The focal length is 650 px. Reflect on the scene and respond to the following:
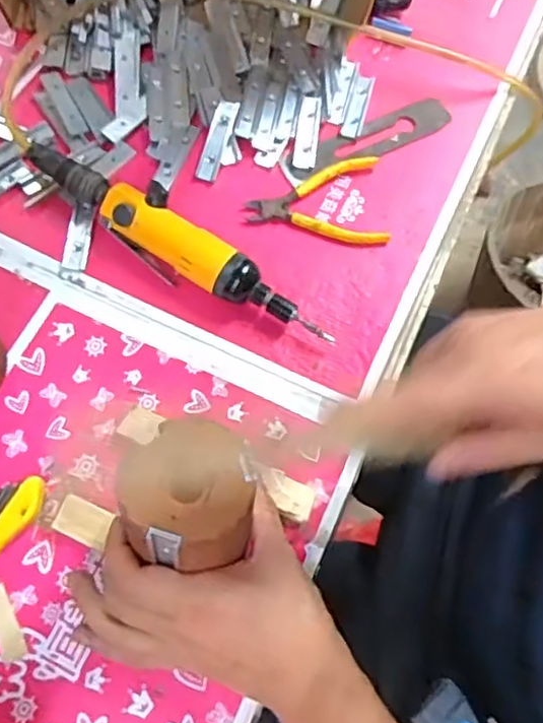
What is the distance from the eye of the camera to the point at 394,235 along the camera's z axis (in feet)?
1.83

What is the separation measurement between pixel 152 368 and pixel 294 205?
0.615ft

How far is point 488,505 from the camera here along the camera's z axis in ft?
1.43

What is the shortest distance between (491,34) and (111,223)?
0.44m

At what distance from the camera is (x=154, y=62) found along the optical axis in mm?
593

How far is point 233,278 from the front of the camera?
1.655 feet

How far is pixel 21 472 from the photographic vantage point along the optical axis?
469mm

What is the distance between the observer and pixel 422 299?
53.7 cm

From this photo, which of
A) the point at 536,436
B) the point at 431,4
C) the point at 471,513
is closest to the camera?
the point at 536,436

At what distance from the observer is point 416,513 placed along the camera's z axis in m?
0.48

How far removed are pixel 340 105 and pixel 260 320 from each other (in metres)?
0.23

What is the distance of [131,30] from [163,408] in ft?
1.20

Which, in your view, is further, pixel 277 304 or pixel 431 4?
pixel 431 4

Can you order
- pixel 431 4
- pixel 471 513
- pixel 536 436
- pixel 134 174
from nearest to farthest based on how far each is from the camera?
pixel 536 436 < pixel 471 513 < pixel 134 174 < pixel 431 4

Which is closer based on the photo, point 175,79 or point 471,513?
point 471,513

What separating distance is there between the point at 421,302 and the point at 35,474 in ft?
1.08

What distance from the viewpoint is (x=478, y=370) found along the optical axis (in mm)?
348

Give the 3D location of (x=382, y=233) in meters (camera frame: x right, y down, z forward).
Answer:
(0.094, -0.109, 0.547)

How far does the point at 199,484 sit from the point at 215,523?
2.5 centimetres

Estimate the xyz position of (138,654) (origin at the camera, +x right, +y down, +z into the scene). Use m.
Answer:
(-0.080, 0.175, 0.393)

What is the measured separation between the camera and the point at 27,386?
49.7 cm

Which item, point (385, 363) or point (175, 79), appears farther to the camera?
point (175, 79)

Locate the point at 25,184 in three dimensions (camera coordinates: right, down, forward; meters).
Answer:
(-0.214, -0.154, 0.555)
